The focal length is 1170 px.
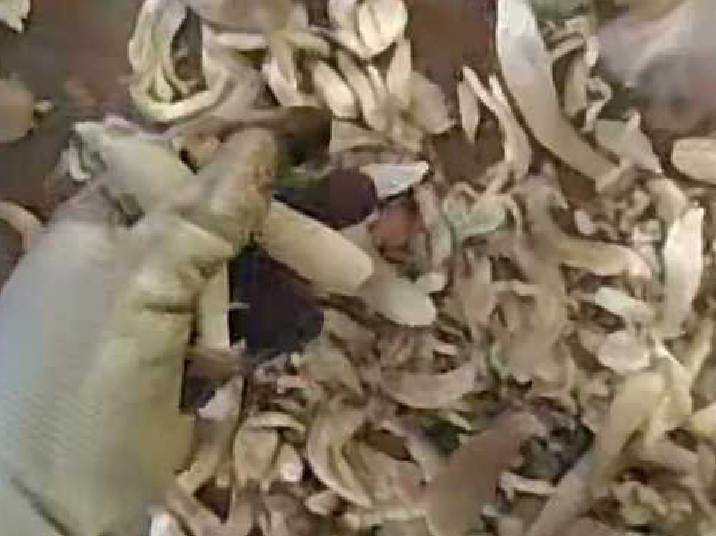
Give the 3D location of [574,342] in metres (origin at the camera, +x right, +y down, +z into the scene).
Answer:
(0.079, 0.027, 0.434)

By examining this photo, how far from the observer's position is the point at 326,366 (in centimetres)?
44.0

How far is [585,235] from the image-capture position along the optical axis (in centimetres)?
43.1

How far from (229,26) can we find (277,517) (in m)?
0.183

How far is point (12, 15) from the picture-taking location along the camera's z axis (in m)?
0.445

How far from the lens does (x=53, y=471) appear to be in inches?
12.38

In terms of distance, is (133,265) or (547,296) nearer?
(133,265)

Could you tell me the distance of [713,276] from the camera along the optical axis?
0.426 metres

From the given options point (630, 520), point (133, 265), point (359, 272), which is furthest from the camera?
point (630, 520)

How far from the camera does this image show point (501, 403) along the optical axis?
1.414ft

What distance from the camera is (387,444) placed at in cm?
42.9

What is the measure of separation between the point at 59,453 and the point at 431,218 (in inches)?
6.67

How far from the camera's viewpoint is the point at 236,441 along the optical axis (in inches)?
17.42

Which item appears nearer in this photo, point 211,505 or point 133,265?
point 133,265

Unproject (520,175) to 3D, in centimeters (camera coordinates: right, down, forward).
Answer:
(5.9, -3.4, 42.6)

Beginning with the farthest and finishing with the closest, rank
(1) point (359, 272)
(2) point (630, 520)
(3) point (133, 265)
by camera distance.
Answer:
(2) point (630, 520)
(1) point (359, 272)
(3) point (133, 265)

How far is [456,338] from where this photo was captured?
43.5 centimetres

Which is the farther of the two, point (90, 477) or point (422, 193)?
point (422, 193)

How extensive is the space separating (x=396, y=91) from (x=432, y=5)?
3.5 cm

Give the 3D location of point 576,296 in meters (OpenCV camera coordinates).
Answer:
(0.080, 0.010, 0.435)

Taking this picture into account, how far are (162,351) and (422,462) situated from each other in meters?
0.132

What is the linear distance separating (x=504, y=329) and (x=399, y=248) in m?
0.048

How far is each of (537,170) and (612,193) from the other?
0.092ft
